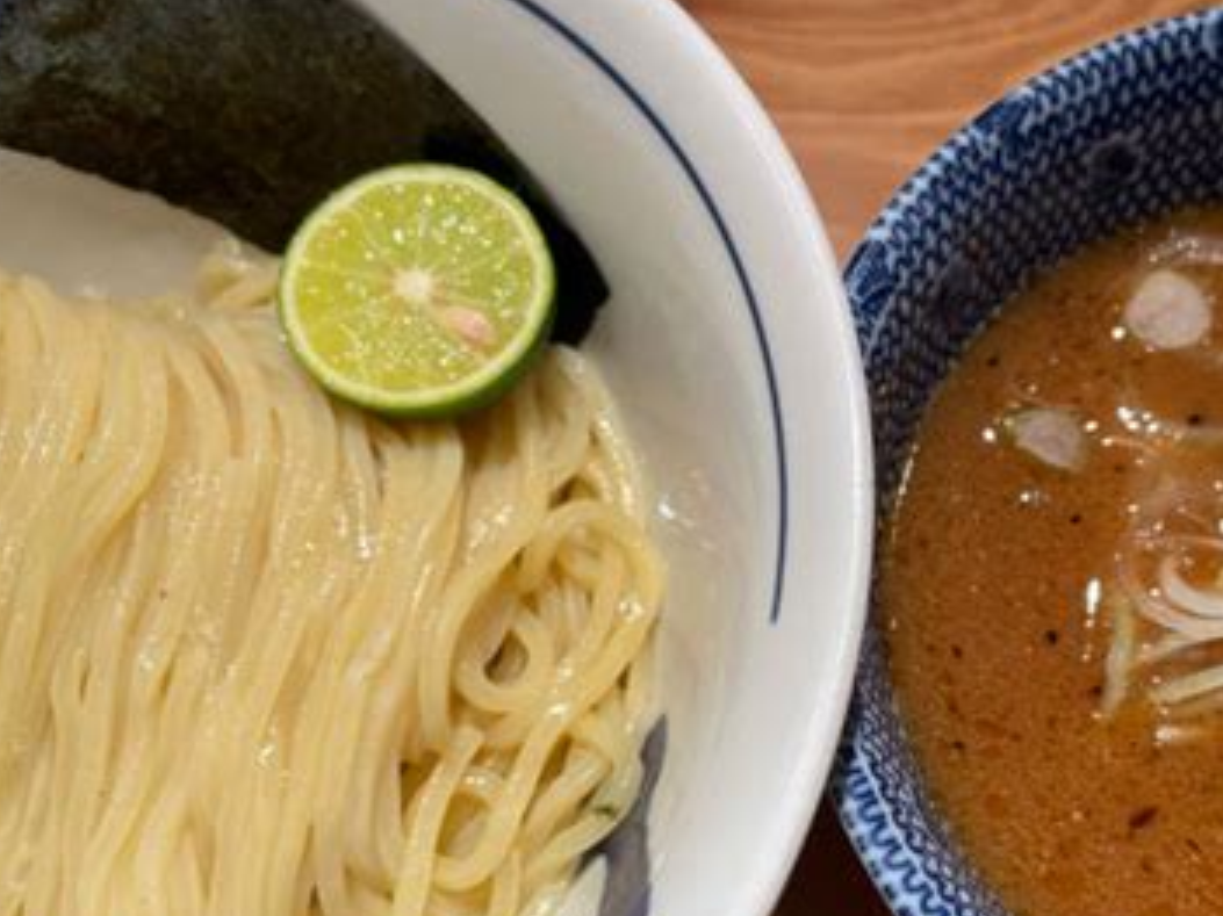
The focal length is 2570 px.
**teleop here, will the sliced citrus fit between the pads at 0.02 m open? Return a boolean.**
false

